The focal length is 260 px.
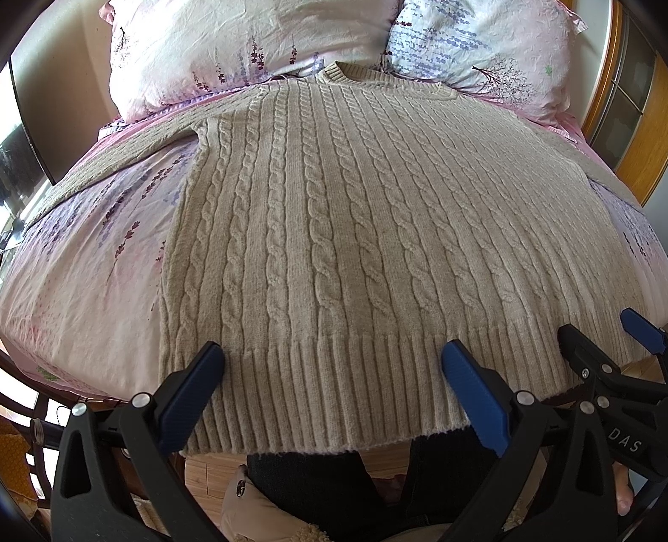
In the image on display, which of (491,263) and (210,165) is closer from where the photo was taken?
(491,263)

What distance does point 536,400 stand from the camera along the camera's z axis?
0.06 metres

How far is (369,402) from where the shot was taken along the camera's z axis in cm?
9.8

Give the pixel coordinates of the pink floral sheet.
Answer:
(81, 259)

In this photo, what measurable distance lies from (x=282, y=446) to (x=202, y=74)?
47.2 cm

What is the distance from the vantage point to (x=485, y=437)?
6.2 cm

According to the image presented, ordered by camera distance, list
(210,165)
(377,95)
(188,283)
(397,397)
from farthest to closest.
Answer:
1. (377,95)
2. (210,165)
3. (188,283)
4. (397,397)

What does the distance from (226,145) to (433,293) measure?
21.4cm

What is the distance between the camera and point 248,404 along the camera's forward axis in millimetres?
98

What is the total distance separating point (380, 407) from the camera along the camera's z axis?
0.320 ft

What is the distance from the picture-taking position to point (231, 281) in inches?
5.14

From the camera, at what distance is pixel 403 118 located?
255mm

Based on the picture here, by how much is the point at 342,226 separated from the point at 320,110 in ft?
0.62

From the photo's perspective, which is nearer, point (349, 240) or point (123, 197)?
point (349, 240)

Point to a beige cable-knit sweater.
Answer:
(335, 233)

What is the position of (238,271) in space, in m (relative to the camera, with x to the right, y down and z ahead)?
(-0.051, 0.000, 0.134)

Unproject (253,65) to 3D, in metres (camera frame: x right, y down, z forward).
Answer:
(-0.125, -0.322, 0.299)

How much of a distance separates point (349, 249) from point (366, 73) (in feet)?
1.23

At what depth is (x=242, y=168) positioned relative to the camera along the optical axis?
7.46 inches
